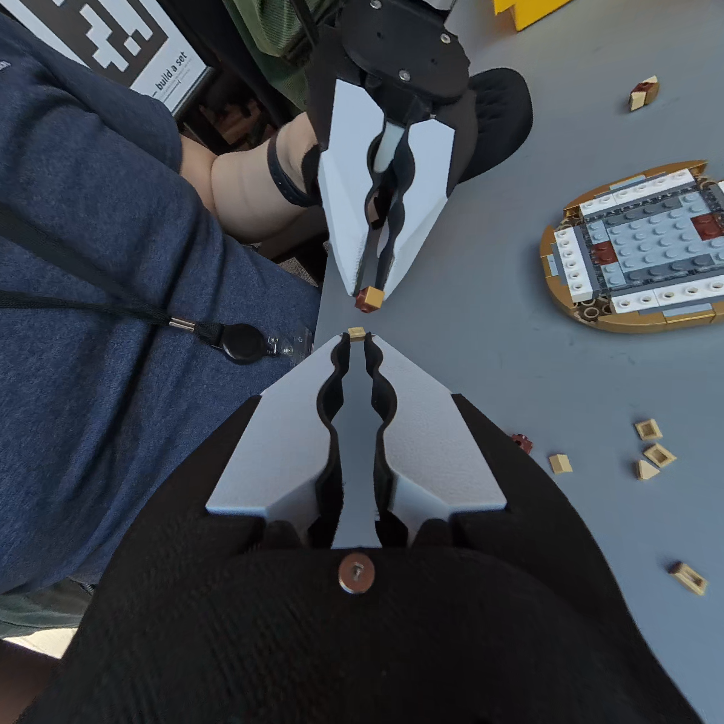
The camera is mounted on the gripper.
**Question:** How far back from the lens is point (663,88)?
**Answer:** 21.0cm from the camera.

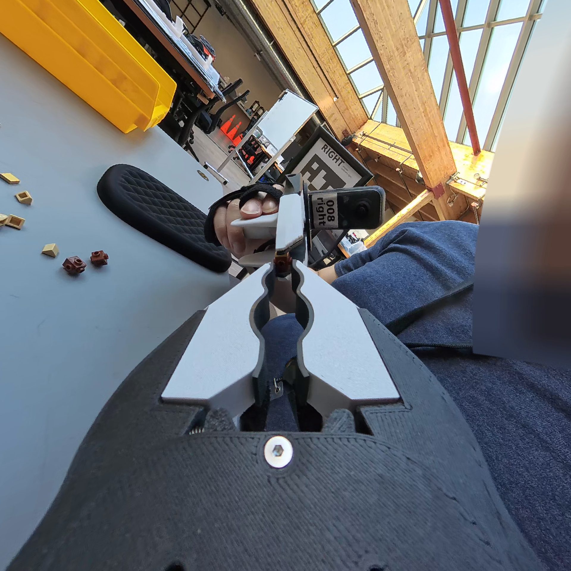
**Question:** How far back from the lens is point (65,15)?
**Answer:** 31.4cm from the camera.

